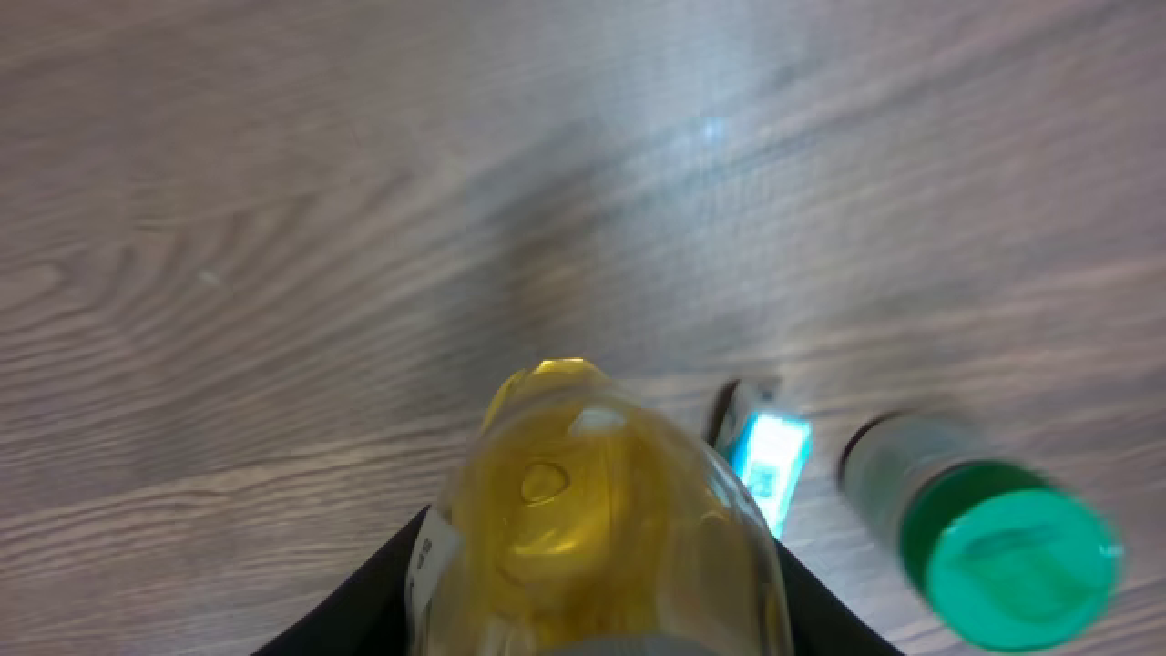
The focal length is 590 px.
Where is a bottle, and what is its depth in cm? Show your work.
Position in the image: (1006, 549)
Endpoints: (914, 588), (1030, 472)
Span in pixels = sqrt((1030 - 914)^2 + (588 - 472)^2) = 164 px
Physical span: about 5.9 cm
Depth = focal length * physical span / span in pixels = 590 * 5.9 / 164 = 21.2 cm
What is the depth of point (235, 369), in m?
0.296
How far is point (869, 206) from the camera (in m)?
0.268
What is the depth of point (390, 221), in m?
0.278
